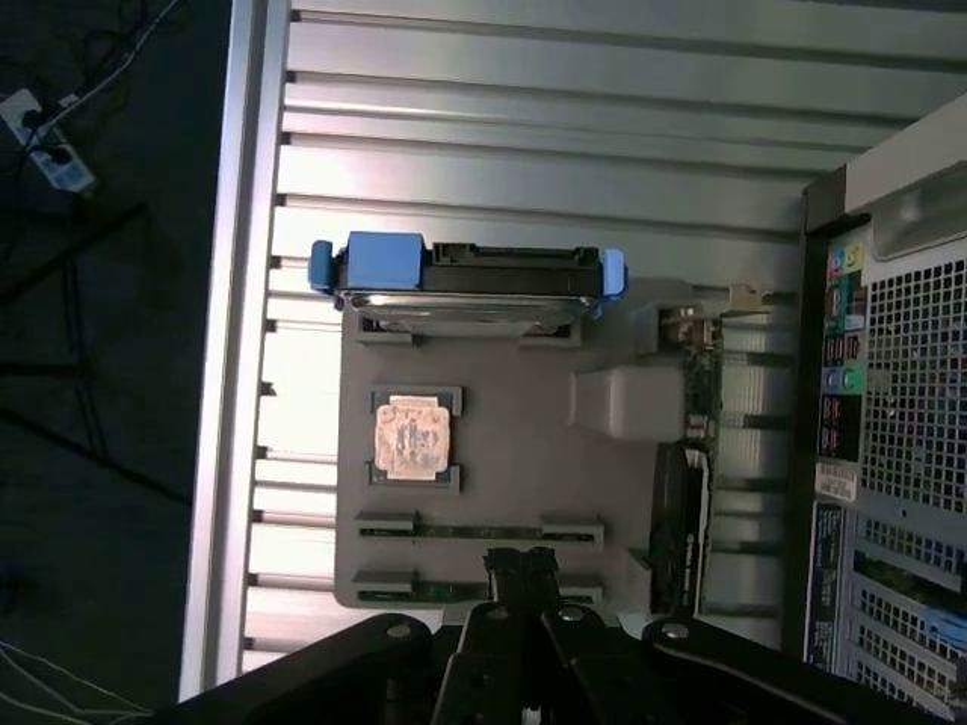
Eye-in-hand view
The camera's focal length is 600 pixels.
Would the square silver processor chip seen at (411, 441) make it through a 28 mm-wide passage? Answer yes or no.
No.

